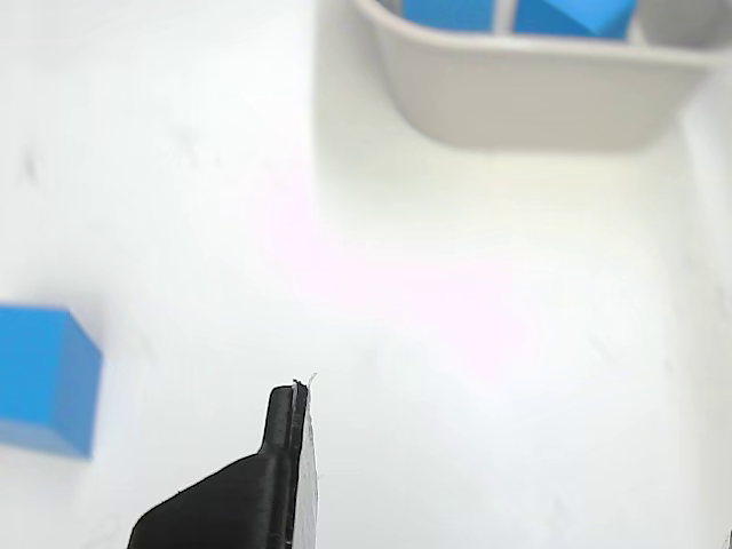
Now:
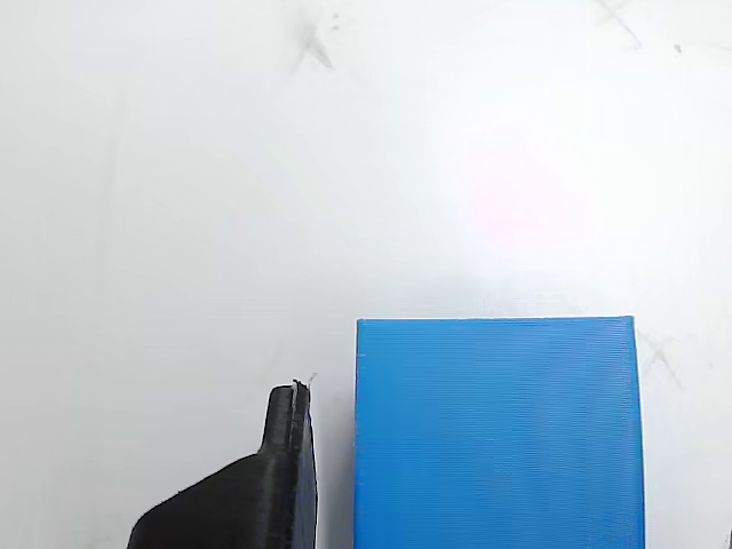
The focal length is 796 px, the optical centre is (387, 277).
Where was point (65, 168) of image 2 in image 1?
out of view
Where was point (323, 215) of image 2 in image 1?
[40, 246]
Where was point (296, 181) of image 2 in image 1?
[33, 227]
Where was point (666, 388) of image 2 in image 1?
[186, 347]
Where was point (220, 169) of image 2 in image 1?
[2, 220]
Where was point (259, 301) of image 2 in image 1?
[5, 287]
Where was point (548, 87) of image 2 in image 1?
[170, 175]
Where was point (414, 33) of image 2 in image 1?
[109, 144]
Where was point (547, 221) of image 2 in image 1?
[144, 252]
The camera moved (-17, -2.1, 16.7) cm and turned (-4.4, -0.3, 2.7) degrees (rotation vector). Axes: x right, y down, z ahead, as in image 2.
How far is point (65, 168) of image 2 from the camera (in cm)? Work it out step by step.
Match in image 1: out of view, so can't triangulate
Depth by eye ≈ 23.1 cm
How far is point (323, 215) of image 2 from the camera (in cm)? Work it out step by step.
Match in image 1: (40, 246)
Lens distortion: too large to triangulate
Depth by eye ≈ 22.4 cm
